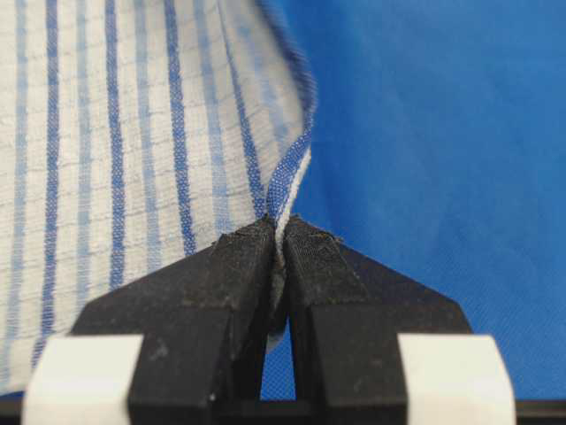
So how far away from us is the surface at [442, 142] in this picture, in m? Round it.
About 0.23 m from the camera.
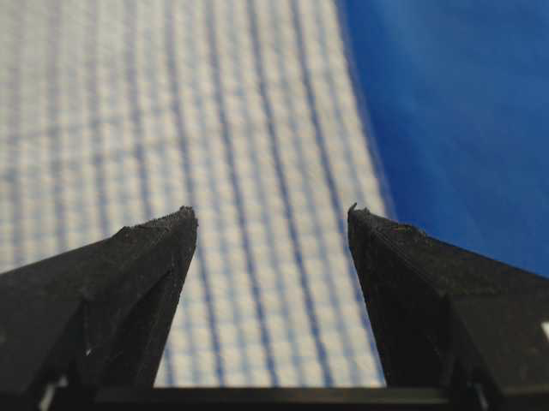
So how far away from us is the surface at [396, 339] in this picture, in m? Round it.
About 0.13 m from the camera.
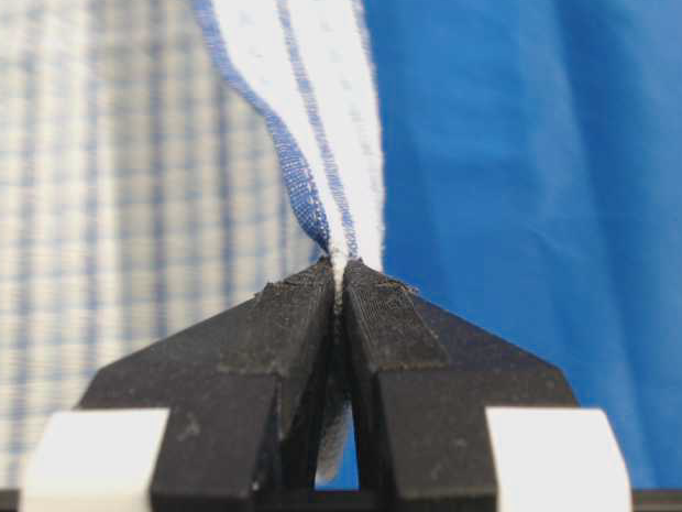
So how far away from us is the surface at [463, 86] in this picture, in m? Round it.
About 0.27 m from the camera.
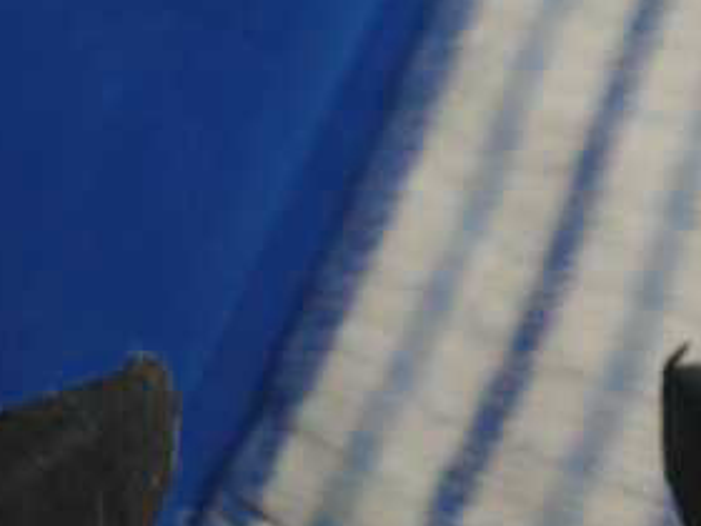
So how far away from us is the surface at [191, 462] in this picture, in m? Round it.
About 0.21 m from the camera.
